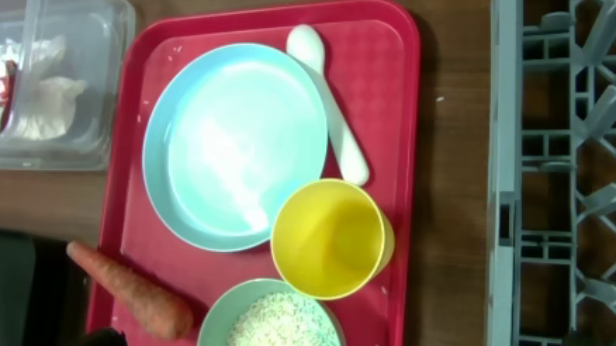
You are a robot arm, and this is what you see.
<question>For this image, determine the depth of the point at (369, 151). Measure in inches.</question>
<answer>Close to 14.6 in.</answer>
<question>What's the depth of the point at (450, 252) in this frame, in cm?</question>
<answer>The point at (450, 252) sits about 33.6 cm away.</answer>
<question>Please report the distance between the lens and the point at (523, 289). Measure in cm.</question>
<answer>Roughly 31.0 cm from the viewpoint.</answer>
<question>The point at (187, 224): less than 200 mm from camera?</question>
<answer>no</answer>
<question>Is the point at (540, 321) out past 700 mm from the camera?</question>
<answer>no</answer>
